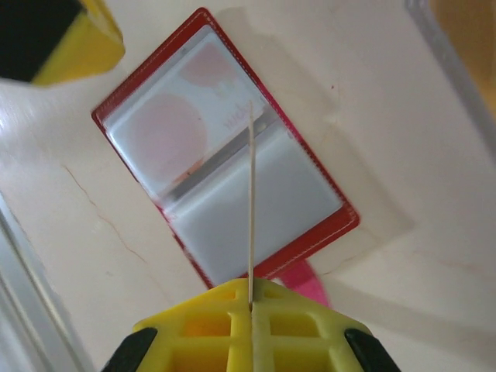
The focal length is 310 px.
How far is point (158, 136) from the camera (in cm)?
19.0
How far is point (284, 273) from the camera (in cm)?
17.9
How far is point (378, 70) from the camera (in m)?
0.165
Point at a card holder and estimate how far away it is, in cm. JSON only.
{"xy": [174, 120], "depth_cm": 18.7}
